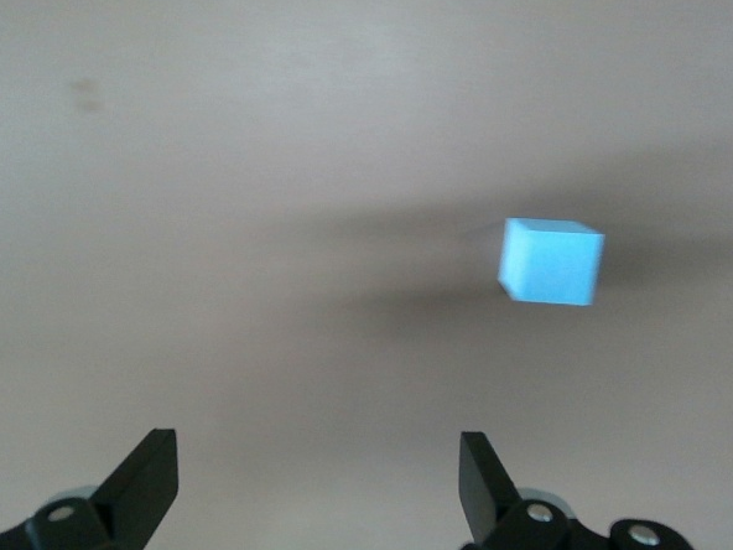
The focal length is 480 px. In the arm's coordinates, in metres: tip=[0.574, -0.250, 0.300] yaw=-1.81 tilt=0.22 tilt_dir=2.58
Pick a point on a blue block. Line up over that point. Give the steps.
Blue block: pixel (549, 257)
Going straight down, the gripper lands at: (361, 234)
Gap right in the image: about 0.147 m
Gap up in the image: about 0.000 m
Image right, in the arm's axes = (cos(yaw), sin(yaw)) = (cos(-1.81), sin(-1.81)) = (-0.237, -0.972)
Image up, in the arm's axes = (-sin(yaw), cos(yaw)) = (0.972, -0.237)
Move = gap right * image right + gap up * image up = 0.147 * (-0.237, -0.972) + 0.000 * (0.972, -0.237) = (-0.035, -0.143) m
Goal = tip + move = (0.574, -0.250) + (-0.035, -0.143) = (0.539, -0.393) m
Distance to move = sqrt((-0.035)^2 + (-0.143)^2) = 0.147 m
Already lined up (within 0.02 m)? 0.147 >= 0.02, so no
